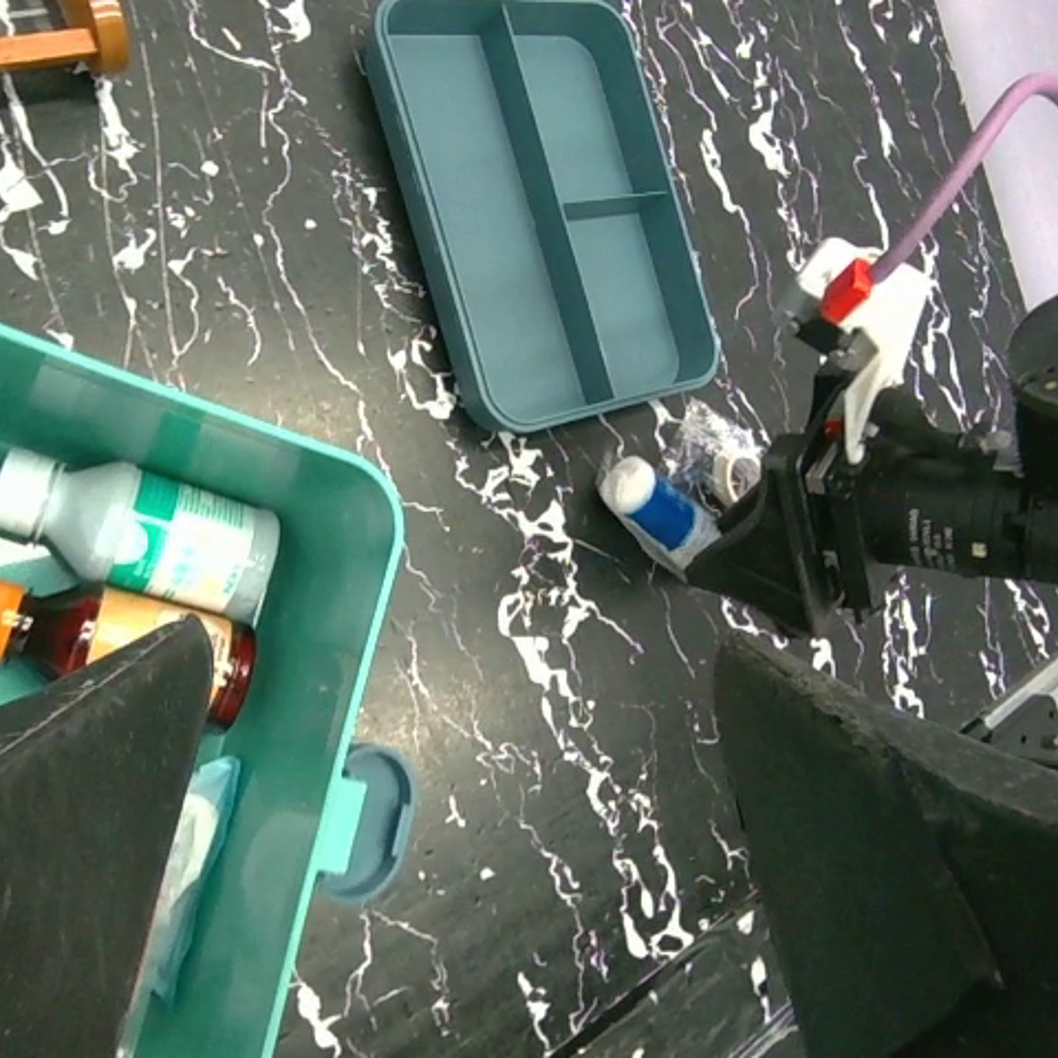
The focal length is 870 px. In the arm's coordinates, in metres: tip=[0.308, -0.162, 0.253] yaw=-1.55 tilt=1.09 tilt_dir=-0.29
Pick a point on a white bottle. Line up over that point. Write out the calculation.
White bottle: pixel (142, 527)
Where the gripper would land: (180, 646)
Gap right in the picture ≈ -0.024 m
Gap up in the picture ≈ 0.042 m
Picture right, in the arm's axes = (cos(yaw), sin(yaw)) = (cos(-1.55), sin(-1.55)) = (0.021, -1.000)
Picture up, in the arm's axes = (-sin(yaw), cos(yaw)) = (1.000, 0.021)
Move = gap right × picture right + gap up × picture up = -0.024 × (0.021, -1.000) + 0.042 × (1.000, 0.021) = (0.041, 0.025) m
Target = tip + move = (0.308, -0.162) + (0.041, 0.025) = (0.349, -0.137) m
Distance to move = √(0.041² + 0.025²) = 0.048 m
Lined up before moving (within 0.02 m)? 0.048 ≥ 0.02, so no
